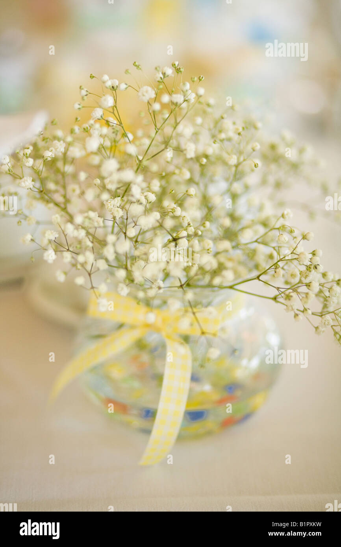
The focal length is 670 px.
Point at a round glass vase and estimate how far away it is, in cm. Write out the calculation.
Pixel: (208, 378)
Edges: (84, 383), (279, 343)
Size in the image = sqrt((279 - 84)^2 + (383 - 343)^2) = 199 px
Real size ≈ 12.7 cm
Depth = focal length * real size / size in the image = 670 * 12.7 / 199 = 42.8 cm
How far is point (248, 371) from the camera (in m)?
0.432
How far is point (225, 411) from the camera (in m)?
0.424
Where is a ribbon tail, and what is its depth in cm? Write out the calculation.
Pixel: (169, 402)
Edges: (156, 462), (182, 342)
Size in the image = sqrt((182 - 156)^2 + (462 - 342)^2) = 123 px
Real size ≈ 7.4 cm
Depth = focal length * real size / size in the image = 670 * 7.4 / 123 = 40.3 cm
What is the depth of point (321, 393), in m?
0.469
